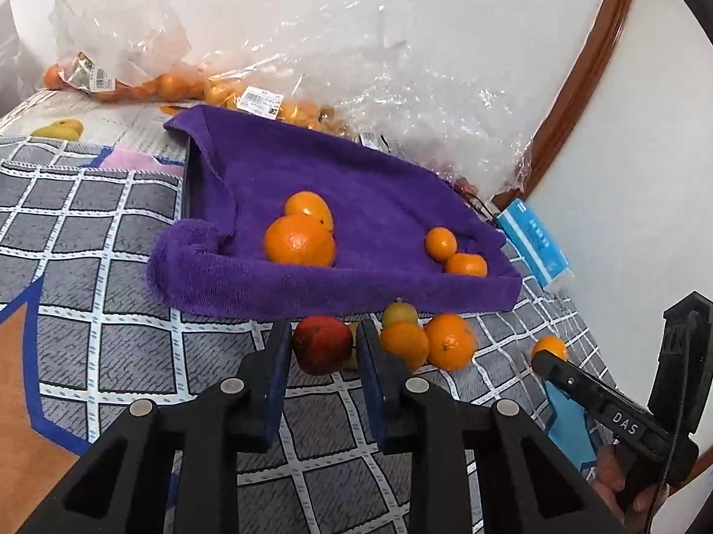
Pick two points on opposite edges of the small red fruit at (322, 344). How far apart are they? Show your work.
Real size ≈ 2.4 cm
Edge pixels: (322, 315), (322, 375)
Apparent size = 375 − 315 = 60 px
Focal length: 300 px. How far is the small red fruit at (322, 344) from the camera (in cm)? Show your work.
Depth = focal length × real size ÷ apparent size = 300 × 2.4 ÷ 60 = 12.0 cm
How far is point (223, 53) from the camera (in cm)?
34.3
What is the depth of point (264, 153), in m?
0.29
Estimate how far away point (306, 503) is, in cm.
9.4
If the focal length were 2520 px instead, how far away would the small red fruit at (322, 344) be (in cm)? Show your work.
Depth = focal length × real size ÷ apparent size = 2520 × 2.4 ÷ 60 = 100.8 cm
